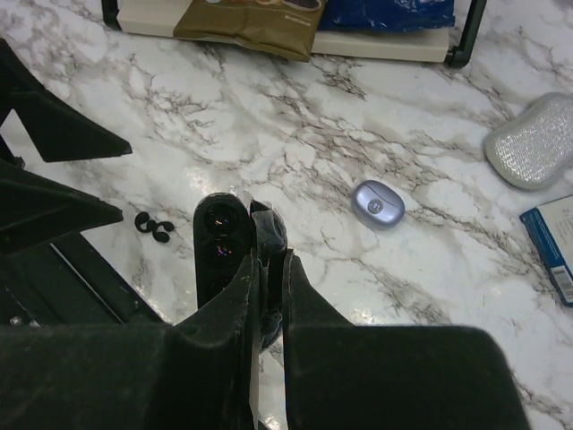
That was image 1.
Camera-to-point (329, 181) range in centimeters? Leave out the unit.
43.7
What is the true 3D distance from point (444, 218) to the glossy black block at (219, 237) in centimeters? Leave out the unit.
34.5
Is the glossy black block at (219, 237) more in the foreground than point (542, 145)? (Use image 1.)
yep
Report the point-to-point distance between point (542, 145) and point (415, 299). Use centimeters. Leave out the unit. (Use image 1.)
24.7
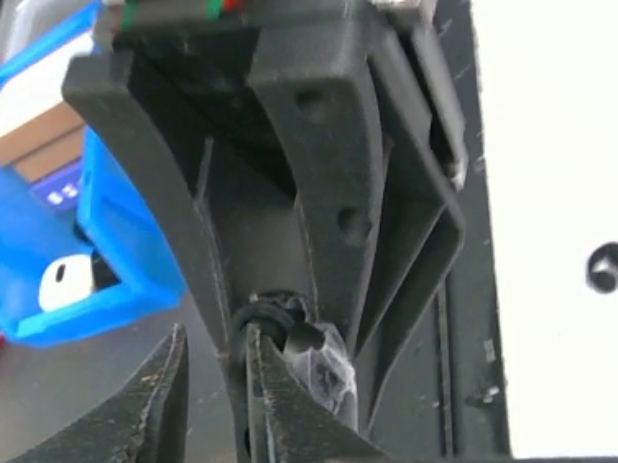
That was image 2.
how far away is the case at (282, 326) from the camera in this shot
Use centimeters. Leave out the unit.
16.0
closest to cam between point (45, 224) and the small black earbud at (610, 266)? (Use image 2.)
small black earbud at (610, 266)
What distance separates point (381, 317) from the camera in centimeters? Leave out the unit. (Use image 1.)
38.7
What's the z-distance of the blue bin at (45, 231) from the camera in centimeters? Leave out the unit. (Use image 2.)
54.7
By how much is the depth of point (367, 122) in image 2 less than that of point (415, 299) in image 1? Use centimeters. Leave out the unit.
26.8
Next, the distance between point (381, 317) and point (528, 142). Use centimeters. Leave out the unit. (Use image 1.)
28.1
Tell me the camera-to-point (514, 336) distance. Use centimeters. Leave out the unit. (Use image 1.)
37.7
